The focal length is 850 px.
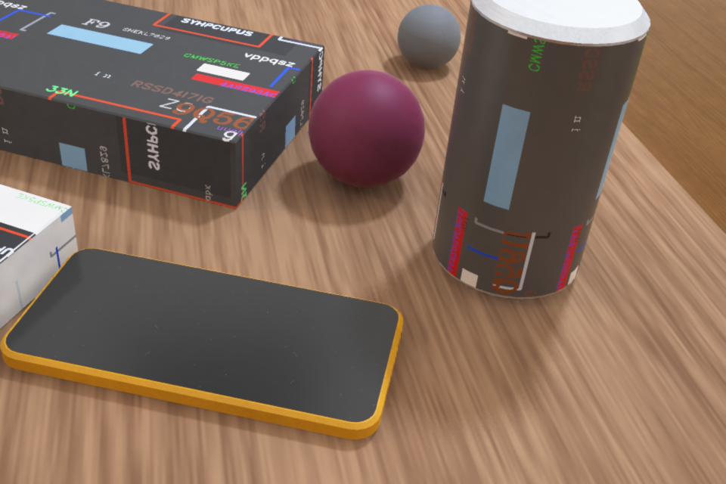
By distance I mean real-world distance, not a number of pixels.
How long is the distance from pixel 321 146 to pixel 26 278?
0.143 metres

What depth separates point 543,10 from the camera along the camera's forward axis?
0.299m

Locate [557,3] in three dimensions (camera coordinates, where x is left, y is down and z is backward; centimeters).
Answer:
(-7.0, -8.6, -30.6)

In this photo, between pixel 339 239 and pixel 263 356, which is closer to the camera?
pixel 263 356

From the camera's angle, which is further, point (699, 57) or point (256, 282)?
point (699, 57)

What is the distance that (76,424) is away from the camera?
288 millimetres

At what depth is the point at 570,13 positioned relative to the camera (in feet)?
0.981

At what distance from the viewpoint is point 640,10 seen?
307 mm

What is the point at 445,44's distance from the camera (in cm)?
51.7

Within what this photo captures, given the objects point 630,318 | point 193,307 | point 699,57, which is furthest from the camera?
point 699,57

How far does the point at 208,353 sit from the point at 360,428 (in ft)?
0.208

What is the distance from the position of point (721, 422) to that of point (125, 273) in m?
0.236

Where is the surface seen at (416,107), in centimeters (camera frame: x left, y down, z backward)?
(-2.5, -6.4, -39.9)

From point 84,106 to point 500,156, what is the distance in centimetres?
19.7

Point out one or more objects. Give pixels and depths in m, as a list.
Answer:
- ball [366,128]: 0.384 m

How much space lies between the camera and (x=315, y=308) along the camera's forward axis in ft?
1.095

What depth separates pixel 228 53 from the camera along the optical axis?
0.450m

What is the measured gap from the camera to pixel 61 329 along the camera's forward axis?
31.3cm
